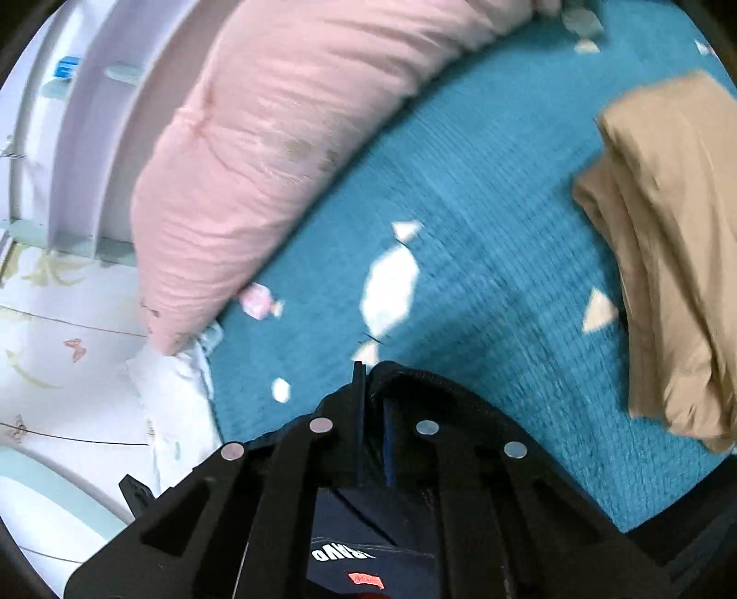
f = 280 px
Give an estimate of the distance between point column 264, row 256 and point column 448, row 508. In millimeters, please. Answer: roughly 454 mm
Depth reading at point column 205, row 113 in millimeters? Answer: roughly 322 mm
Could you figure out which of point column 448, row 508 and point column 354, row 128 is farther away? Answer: point column 354, row 128
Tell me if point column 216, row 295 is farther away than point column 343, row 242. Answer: yep
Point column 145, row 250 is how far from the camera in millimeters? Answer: roughly 466 mm
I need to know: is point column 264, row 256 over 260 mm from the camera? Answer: yep
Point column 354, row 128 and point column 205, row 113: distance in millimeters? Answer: roughly 253 mm
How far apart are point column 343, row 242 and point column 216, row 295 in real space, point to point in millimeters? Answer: roughly 284 mm
